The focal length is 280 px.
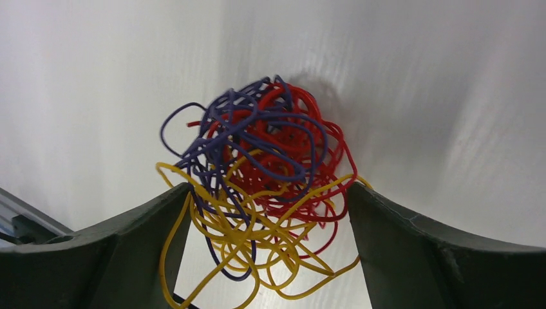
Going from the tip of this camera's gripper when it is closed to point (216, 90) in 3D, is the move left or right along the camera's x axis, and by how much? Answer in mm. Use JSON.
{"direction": "left", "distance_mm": 36}

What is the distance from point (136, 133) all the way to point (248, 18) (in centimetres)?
13.8

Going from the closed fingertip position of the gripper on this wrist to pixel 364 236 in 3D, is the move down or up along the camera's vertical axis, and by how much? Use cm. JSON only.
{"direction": "down", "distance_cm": 1.9}

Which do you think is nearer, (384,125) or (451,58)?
(451,58)

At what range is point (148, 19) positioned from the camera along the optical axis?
19.8 centimetres

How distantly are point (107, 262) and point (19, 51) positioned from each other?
316 mm

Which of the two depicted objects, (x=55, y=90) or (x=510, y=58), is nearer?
(x=510, y=58)

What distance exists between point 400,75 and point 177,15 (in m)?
0.148

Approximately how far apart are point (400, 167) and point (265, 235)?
0.084 m

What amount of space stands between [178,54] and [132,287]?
0.159m

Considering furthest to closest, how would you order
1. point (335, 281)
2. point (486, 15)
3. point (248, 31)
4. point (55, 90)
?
1. point (55, 90)
2. point (335, 281)
3. point (248, 31)
4. point (486, 15)

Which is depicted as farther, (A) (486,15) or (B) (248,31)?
(B) (248,31)

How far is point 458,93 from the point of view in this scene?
134 mm

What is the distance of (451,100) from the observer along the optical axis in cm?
13.6

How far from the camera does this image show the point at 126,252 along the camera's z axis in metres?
0.081

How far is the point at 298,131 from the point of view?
143 mm

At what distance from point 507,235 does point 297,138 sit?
119 millimetres

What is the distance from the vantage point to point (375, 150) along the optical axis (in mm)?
158

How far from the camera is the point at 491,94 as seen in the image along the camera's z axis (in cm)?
12.9

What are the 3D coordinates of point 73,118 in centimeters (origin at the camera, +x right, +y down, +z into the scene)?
(-19.2, -3.6, 26.7)

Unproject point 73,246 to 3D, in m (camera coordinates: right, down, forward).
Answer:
(-0.046, 0.021, 0.064)

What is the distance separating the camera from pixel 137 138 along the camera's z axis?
23.7cm

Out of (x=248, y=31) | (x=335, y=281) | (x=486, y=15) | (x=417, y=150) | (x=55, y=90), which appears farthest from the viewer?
(x=55, y=90)

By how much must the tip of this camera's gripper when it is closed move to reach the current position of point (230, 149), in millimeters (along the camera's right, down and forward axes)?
(-19, -20, -11)

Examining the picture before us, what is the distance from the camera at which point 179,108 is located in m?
0.208

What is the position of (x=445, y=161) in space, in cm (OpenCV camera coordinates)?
(9.1, 0.3, 14.4)

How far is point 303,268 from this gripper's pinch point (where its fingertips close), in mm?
88
